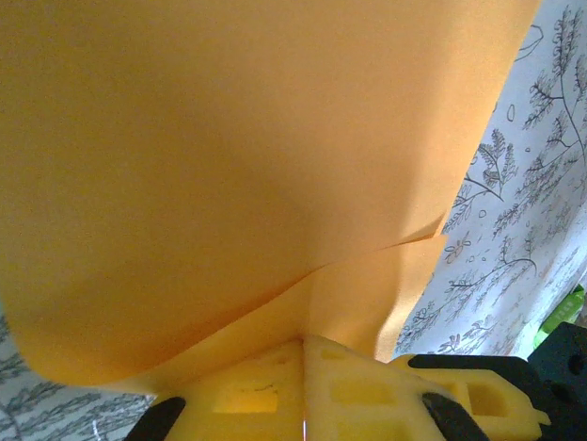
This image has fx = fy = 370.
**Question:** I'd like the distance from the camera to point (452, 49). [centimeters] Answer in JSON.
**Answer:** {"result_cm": 7.3}

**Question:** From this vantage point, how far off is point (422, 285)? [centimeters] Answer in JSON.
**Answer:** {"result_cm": 12.3}

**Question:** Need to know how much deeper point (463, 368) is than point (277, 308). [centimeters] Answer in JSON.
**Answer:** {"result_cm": 4.1}

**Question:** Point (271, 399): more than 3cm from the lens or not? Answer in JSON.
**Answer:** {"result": true}

